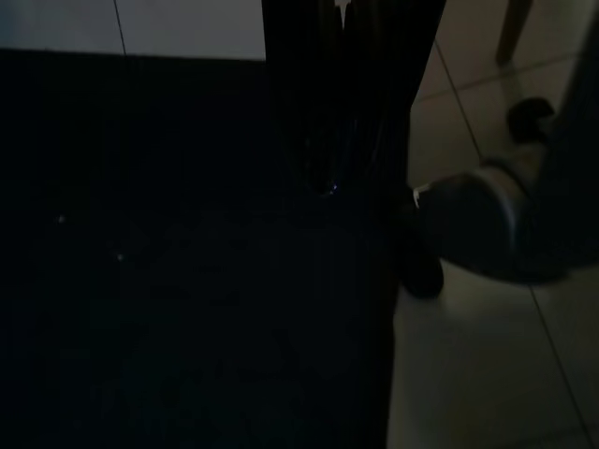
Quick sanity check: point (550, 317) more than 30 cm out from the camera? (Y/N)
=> Y
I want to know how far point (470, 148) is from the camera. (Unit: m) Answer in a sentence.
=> Looking through the camera, point (470, 148) is about 0.684 m away.
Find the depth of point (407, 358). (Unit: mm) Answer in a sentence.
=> Point (407, 358) has a depth from the camera of 605 mm.
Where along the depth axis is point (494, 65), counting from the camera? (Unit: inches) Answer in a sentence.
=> Measured from the camera, point (494, 65) is 27.8 in away.
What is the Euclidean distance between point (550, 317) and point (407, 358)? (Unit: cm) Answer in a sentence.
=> The straight-line distance between point (550, 317) and point (407, 358) is 24.3 cm.
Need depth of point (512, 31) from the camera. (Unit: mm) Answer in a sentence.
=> The range from the camera to point (512, 31) is 675 mm.
